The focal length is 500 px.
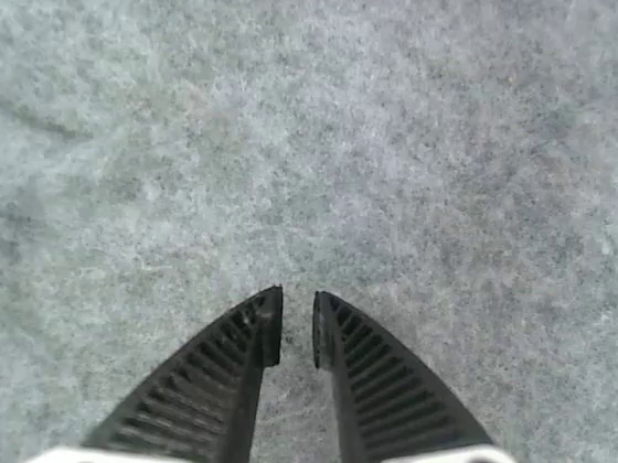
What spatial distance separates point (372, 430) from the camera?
8.5 centimetres

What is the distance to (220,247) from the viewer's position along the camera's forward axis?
137mm

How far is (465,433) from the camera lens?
3.28 inches

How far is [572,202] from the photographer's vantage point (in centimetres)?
15.2

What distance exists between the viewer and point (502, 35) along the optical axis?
15.2 cm

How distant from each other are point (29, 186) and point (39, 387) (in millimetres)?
51

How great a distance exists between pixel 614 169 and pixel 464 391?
8.5 centimetres

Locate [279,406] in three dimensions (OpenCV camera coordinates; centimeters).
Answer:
(-0.8, 4.8, 13.8)

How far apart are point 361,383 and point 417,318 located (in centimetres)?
5.1

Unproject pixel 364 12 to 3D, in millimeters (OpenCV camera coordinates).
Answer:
(17, -65, 146)

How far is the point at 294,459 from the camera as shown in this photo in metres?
0.14

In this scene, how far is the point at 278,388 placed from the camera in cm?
13.8

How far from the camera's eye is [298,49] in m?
0.14

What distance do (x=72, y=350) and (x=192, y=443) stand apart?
0.211ft

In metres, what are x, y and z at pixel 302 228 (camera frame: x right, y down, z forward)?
(-0.002, -0.001, 0.141)

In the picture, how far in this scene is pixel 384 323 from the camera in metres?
0.14

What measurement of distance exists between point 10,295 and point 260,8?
0.10 meters

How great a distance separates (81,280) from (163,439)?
0.06 metres
